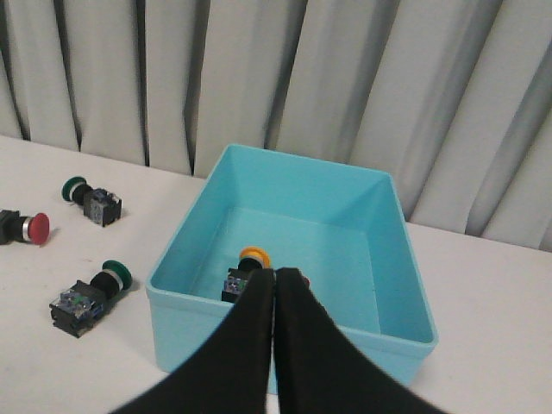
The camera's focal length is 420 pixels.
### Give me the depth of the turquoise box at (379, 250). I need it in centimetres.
approximately 54.0 cm

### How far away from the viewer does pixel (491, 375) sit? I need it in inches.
approximately 17.7 in

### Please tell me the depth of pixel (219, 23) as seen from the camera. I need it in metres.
approximately 0.558 m

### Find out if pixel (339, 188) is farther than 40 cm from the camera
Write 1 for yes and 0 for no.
1

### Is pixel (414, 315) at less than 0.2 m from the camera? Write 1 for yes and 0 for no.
0

